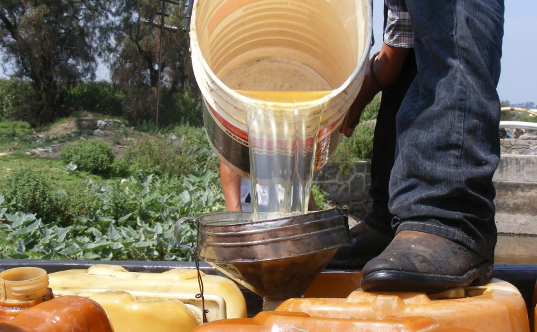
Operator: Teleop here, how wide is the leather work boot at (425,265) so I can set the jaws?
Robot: 0.4 ft.
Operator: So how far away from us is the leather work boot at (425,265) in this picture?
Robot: 5.2 ft.
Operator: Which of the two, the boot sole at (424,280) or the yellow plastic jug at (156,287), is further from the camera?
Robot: The yellow plastic jug.
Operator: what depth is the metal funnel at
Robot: 5.4 ft.
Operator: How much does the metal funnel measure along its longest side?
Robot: 1.1 ft.
